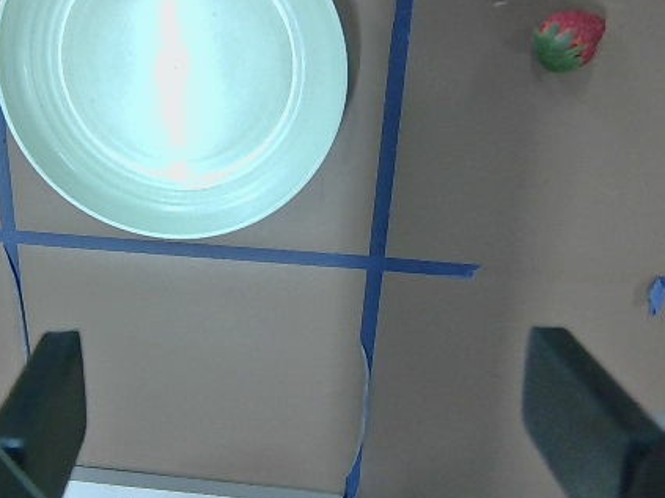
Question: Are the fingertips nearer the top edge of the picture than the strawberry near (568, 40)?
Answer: no

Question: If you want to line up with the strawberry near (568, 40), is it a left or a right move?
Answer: right

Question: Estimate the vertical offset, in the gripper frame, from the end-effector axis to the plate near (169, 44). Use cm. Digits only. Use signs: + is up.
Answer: 5.3

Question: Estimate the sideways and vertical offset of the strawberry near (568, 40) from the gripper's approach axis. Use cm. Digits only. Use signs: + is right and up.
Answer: [14.5, 5.8]

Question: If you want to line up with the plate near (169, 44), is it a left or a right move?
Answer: left

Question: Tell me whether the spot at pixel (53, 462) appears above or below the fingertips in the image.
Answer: below

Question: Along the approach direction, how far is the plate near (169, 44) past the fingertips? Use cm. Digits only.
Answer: 27.3

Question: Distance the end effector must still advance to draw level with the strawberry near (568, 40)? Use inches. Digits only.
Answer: 9.1

